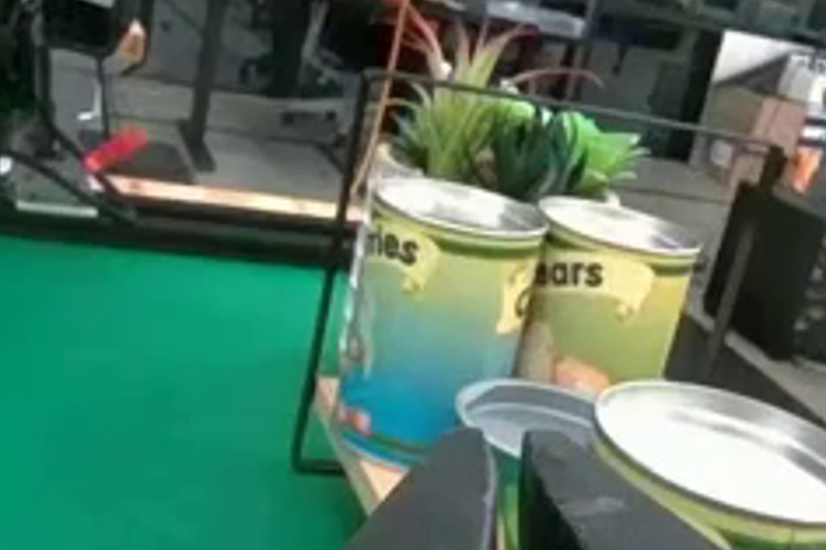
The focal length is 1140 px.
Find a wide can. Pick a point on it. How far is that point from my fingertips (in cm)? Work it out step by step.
Where the fingertips would meet: pixel (537, 501), depth ≈ 10.9 cm
Wide can: pixel (617, 253), depth ≈ 43.9 cm
Ahead = object depth - fingertip depth = 43.9 - 10.9 = 33.0 cm
Right of the fingertips ≈ 6.3 cm
Down from the fingertips ≈ -3.9 cm
Total distance = sqrt(ahead^2 + right^2 + down^2) = sqrt(33.0^2 + 6.3^2 + (-3.9)^2) = 33.8 cm
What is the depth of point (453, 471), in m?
0.093
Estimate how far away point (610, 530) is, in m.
0.083
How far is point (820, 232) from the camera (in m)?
3.570
